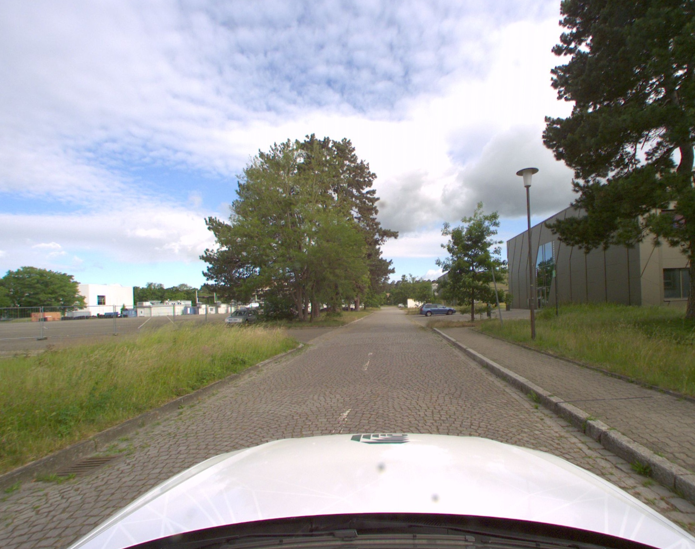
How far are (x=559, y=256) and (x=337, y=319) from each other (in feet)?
78.6

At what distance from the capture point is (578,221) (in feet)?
46.2

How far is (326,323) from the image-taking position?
2717cm

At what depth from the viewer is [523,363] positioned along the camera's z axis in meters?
7.52

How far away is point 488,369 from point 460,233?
15322 millimetres

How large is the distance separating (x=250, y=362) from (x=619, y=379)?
860 centimetres

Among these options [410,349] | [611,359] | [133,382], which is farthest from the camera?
[410,349]

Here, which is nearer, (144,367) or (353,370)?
(144,367)

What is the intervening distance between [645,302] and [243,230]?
2797 centimetres

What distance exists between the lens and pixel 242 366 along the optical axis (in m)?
8.95

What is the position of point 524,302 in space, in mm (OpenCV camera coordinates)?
(23334, 3643, 43650)

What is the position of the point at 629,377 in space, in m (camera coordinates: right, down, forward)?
(4.74, 1.70, 5.32)

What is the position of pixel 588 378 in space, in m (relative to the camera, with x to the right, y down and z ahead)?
(4.31, 1.82, 5.74)

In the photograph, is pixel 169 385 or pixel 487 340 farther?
pixel 487 340

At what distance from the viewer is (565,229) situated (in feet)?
43.7

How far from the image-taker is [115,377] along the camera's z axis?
610 cm

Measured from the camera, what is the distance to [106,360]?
7521 millimetres

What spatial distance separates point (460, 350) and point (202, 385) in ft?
26.5

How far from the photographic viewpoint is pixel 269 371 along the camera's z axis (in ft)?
30.1

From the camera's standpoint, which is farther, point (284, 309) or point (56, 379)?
point (284, 309)

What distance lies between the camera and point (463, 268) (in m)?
20.5

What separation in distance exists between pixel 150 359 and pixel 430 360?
671 cm

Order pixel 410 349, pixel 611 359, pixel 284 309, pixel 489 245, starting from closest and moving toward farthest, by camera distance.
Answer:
pixel 611 359, pixel 410 349, pixel 489 245, pixel 284 309
